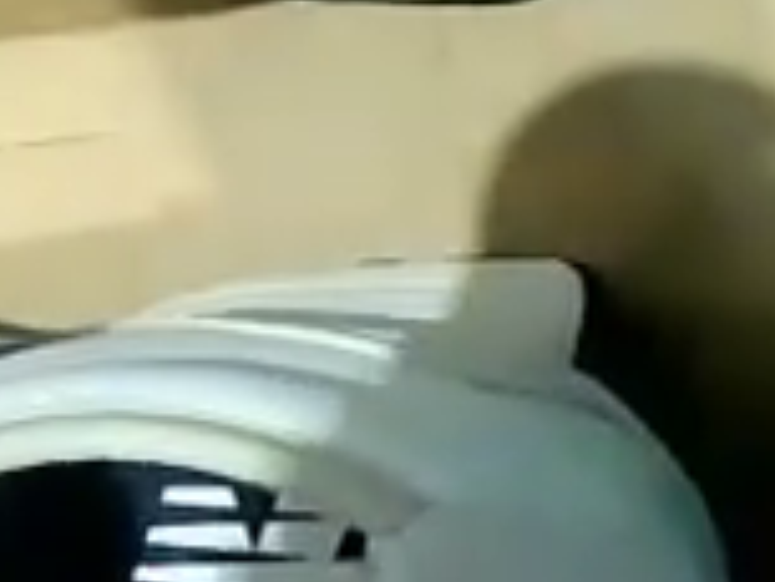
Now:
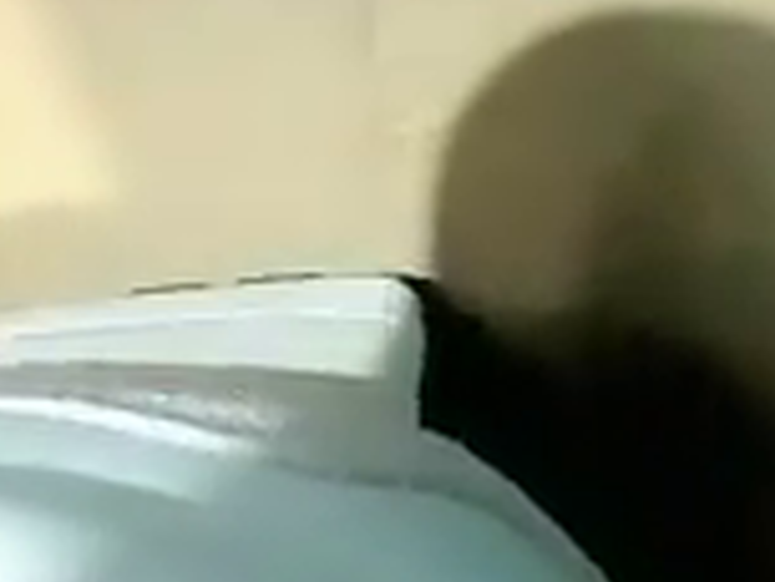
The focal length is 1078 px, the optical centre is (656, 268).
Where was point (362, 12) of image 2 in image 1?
[432, 51]
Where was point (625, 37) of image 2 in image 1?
[648, 86]
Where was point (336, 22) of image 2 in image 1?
[413, 63]
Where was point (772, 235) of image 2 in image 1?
[761, 240]
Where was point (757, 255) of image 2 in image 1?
[748, 256]
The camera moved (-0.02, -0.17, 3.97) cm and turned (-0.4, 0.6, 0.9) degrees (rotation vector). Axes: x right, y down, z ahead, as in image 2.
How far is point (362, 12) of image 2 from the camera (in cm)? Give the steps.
Match in image 1: (432, 51)
Lens distortion: too large to triangulate
Depth by eye ≈ 15.1 cm
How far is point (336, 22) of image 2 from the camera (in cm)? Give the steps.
Match in image 1: (413, 63)
Lens distortion: too large to triangulate
Depth by eye ≈ 15.1 cm
